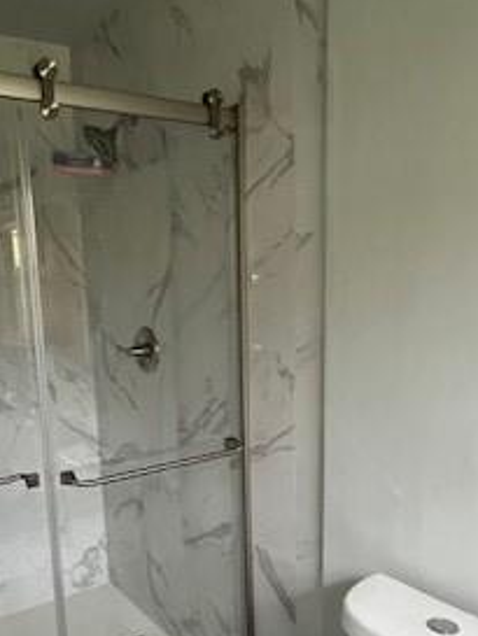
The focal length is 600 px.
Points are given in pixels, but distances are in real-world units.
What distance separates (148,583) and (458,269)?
1793 millimetres

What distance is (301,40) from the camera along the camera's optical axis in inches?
61.4

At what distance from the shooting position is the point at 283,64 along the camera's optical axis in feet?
5.30

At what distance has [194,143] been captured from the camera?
1911 mm

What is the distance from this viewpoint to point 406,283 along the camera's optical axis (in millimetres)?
1306

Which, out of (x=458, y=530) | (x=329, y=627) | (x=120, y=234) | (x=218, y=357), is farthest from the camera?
(x=120, y=234)

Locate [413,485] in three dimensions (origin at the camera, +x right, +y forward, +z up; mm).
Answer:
(371, 1293, -371)

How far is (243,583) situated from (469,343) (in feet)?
3.50

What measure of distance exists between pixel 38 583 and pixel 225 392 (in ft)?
4.33

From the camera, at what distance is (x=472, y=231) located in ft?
3.93

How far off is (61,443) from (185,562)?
2.47 feet

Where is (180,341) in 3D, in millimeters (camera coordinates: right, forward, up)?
(-207, 2054, -95)

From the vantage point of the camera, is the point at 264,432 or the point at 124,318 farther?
the point at 124,318

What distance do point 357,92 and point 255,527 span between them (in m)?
1.18

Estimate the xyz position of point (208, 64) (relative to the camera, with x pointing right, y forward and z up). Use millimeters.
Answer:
(-99, 1856, 712)

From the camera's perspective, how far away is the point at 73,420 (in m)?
2.51

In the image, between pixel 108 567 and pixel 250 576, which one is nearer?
pixel 250 576

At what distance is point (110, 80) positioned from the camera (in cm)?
232

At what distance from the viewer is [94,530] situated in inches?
98.9

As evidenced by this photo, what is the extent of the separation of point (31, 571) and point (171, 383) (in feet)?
3.58

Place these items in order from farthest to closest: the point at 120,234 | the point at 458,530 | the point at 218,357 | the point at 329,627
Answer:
the point at 120,234 > the point at 218,357 > the point at 329,627 > the point at 458,530

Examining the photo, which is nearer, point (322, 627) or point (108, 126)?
point (322, 627)

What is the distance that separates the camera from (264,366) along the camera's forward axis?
5.55ft
